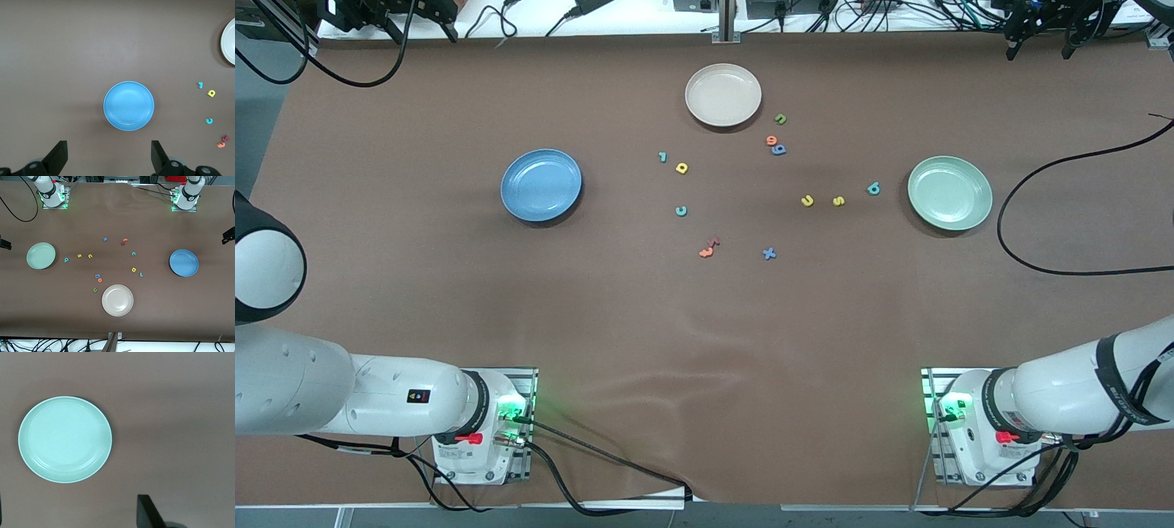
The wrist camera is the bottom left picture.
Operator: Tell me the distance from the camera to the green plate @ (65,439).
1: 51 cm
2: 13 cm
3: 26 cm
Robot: 1: 51 cm
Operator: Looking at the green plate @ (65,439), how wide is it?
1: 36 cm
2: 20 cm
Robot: 2: 20 cm
